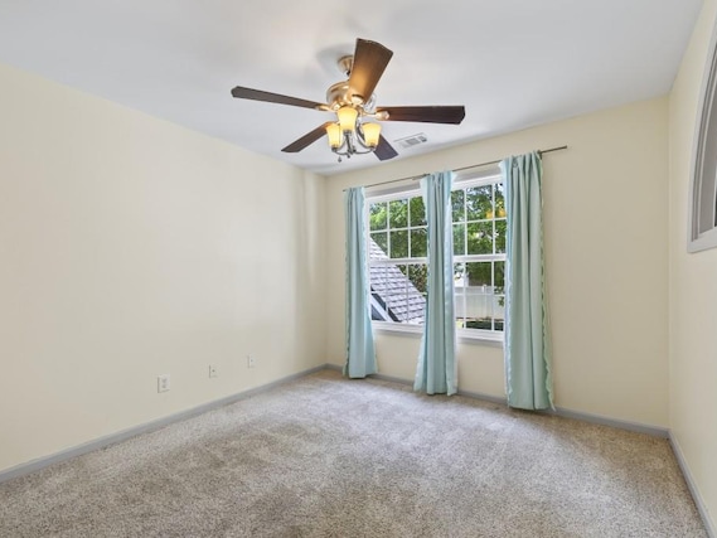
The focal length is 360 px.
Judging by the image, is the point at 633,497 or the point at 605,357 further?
the point at 605,357

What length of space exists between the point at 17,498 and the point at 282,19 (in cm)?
289

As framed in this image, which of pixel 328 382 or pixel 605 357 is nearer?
pixel 605 357

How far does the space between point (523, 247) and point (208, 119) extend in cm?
279

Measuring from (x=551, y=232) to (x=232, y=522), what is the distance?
2963 millimetres

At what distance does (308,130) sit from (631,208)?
8.64 feet

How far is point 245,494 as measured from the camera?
6.65ft

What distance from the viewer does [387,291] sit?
4306mm

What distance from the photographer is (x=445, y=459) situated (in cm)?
234

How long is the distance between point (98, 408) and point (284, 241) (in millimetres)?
2174

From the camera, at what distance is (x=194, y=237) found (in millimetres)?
3217

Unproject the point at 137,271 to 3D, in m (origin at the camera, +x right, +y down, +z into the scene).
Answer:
(-1.67, 0.02, 2.83)

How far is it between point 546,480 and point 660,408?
121 centimetres

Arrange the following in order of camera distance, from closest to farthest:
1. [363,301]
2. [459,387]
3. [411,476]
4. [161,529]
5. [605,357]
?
[161,529] → [411,476] → [605,357] → [459,387] → [363,301]

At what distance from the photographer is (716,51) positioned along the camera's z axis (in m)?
1.51

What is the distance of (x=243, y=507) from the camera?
1.92 m

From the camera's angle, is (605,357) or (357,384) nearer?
(605,357)

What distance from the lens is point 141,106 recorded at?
2.75 m

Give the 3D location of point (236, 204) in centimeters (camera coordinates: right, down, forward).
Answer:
(-118, -62, 357)

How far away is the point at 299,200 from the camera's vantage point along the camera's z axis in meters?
4.22

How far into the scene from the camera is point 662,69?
2181 mm

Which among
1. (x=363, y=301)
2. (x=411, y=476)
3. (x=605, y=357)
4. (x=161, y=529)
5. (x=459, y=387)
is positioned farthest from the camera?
(x=363, y=301)

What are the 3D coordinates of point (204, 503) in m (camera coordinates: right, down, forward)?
(-0.81, 1.24, 1.96)
